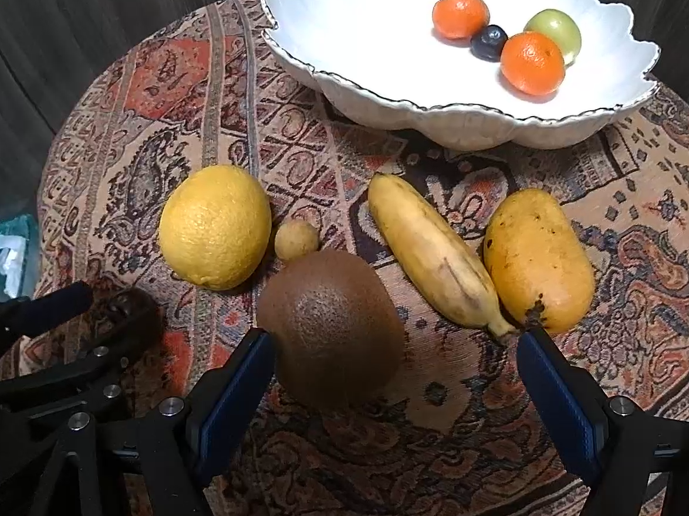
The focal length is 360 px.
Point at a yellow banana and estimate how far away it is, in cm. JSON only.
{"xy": [433, 255], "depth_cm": 15.7}
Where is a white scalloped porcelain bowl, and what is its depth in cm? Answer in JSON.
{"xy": [352, 33], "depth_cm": 26.0}
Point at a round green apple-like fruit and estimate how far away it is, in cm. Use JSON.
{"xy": [554, 23], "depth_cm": 22.2}
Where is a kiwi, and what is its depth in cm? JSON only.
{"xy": [332, 322], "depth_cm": 12.3}
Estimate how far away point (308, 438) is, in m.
0.138
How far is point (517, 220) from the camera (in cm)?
16.0
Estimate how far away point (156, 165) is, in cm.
21.0
